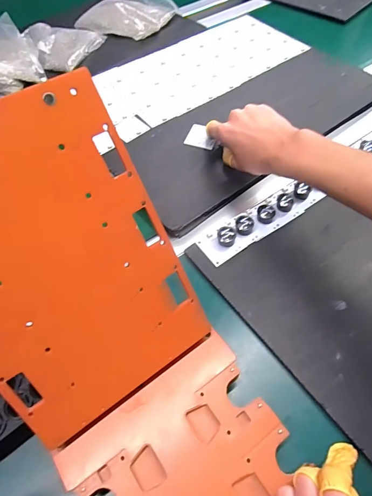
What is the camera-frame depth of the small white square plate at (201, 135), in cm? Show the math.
Edges: (185, 138), (217, 146)
Actual size parallel to the image plane ~ 5.0 cm
Apparent size = sqrt((217 - 185)**2 + (146 - 138)**2) = 33 px
Focal length ~ 330 px
Depth = focal length * actual size / apparent size = 330 * 5.0 / 33 = 50.0 cm
